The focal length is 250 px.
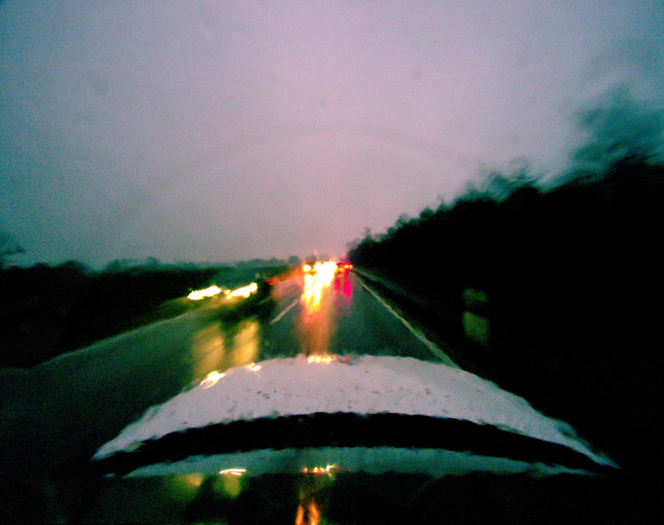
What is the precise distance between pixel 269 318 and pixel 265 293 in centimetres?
278

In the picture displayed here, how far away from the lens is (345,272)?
81.7 ft

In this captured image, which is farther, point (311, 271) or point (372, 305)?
point (311, 271)

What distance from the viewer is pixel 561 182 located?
10083 millimetres

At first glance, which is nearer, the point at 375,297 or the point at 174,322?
the point at 174,322

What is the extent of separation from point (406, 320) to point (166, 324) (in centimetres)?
693

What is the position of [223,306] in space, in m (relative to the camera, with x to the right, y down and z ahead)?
(-4.02, 1.59, 8.85)

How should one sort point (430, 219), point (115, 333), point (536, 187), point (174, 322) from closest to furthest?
1. point (115, 333)
2. point (174, 322)
3. point (536, 187)
4. point (430, 219)

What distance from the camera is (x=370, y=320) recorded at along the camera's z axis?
255 inches

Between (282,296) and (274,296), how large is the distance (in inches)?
26.2

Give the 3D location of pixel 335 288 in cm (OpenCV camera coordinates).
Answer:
(-6, 271, 2478)

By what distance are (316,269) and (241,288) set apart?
2856 cm

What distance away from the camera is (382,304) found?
9.05 meters

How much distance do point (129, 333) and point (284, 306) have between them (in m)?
4.04

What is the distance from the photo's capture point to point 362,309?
26.5 ft

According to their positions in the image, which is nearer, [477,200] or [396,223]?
[477,200]

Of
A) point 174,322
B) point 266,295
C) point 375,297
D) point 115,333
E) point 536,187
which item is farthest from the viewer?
point 536,187

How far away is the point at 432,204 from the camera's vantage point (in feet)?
81.1

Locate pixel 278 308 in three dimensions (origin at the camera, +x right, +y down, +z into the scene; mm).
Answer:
(-1898, 1526, 8070)

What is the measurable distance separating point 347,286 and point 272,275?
49.1 feet

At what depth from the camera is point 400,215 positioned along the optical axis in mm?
33191

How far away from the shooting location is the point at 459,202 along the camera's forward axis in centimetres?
1522

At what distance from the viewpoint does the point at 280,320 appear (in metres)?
6.93
